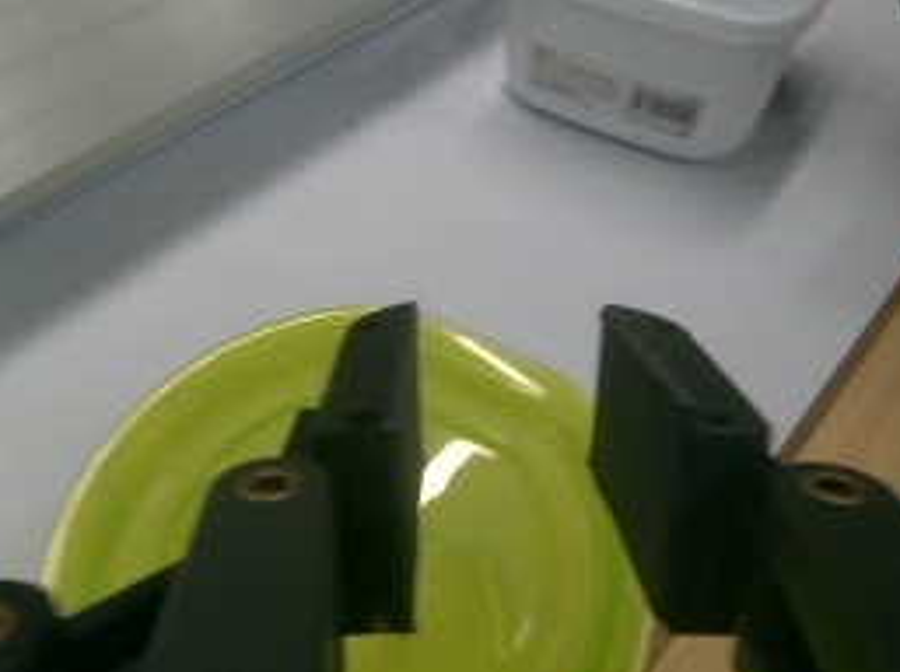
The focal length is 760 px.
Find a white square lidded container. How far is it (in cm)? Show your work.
Location: (670, 50)
Edge pixels: (509, 64), (782, 64)
Span in pixels = 782 - 509 = 273 px
Actual span: about 10.0 cm
Depth = focal length * actual span / span in pixels = 760 * 10.0 / 273 = 27.8 cm
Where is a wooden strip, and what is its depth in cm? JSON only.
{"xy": [873, 337], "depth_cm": 26.6}
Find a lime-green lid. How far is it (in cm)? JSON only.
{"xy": [488, 561], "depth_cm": 17.8}
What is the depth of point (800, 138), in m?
0.322
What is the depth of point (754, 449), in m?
0.081
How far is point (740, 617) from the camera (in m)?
0.085
